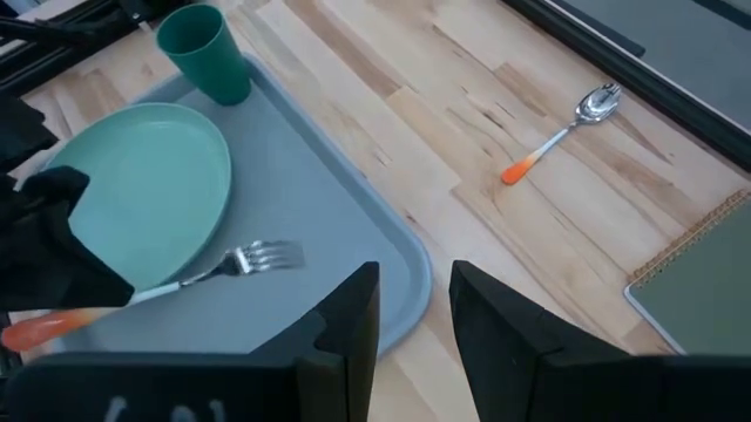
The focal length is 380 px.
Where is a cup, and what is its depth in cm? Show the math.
Location: (194, 36)
Opposite edges: (185, 76), (231, 35)
Span in the image = √((231 - 185)² + (76 - 35)²) = 62 px
Actual span ≈ 7.2 cm
Distance = focal length · actual span / span in the image = 380 · 7.2 / 62 = 44.1 cm
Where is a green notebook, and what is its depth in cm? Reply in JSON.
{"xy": [689, 288], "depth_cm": 34.8}
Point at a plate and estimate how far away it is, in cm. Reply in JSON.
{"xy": [149, 152], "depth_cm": 48.6}
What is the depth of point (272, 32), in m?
0.554
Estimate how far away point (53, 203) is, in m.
0.282
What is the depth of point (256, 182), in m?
0.454
